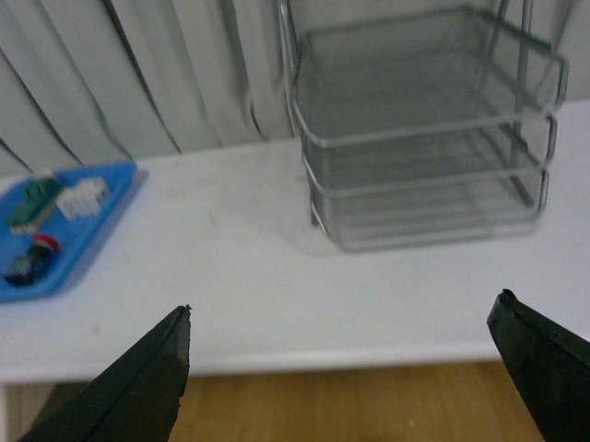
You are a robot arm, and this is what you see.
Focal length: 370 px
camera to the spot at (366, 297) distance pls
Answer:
41 centimeters
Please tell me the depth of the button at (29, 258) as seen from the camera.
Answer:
52 centimeters
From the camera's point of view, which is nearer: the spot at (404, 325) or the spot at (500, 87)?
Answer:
the spot at (404, 325)
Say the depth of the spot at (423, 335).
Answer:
37 centimeters
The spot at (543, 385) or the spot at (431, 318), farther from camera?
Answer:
the spot at (431, 318)
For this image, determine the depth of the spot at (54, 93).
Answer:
69 centimeters
